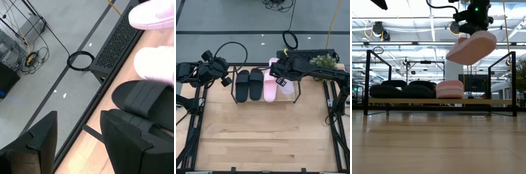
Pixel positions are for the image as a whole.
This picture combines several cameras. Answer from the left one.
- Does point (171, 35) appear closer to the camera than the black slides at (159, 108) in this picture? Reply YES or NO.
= NO
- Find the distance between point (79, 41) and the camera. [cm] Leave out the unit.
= 226.9
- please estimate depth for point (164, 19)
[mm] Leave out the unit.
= 304
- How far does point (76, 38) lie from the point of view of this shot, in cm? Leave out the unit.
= 231.8
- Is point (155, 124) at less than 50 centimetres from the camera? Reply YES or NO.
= YES
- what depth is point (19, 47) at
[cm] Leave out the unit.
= 264.8
